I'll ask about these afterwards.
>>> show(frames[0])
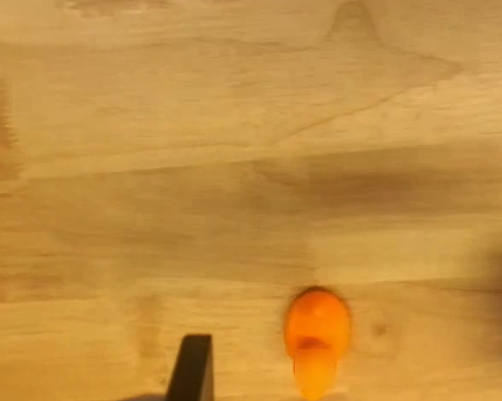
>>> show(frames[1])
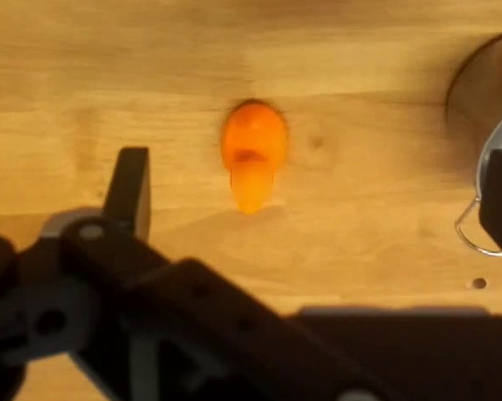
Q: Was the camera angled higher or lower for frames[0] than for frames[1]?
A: Higher
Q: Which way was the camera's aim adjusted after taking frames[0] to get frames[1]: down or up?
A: Down
